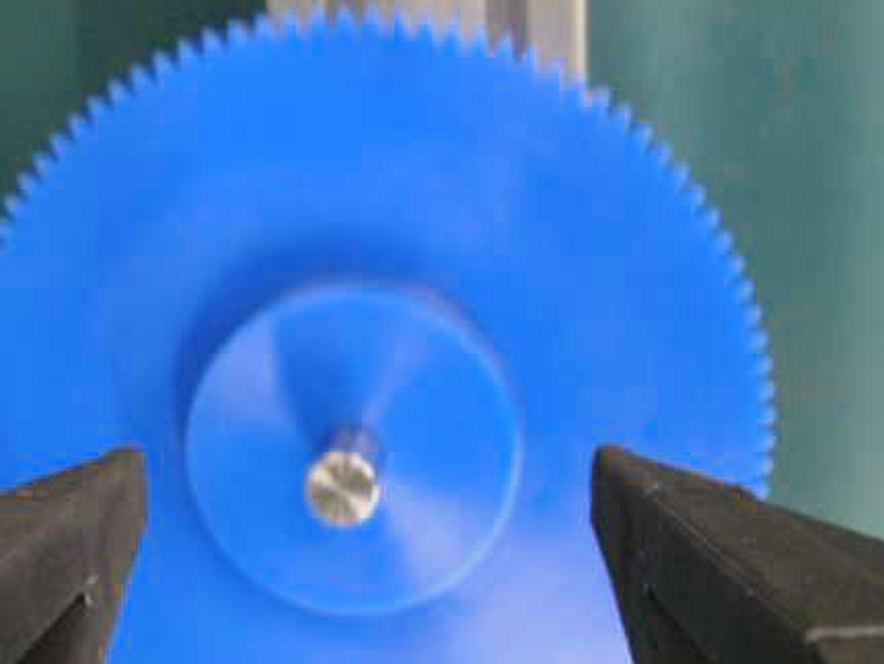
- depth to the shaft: 22 cm
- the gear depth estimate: 23 cm
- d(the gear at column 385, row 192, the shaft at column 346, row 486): 5 cm
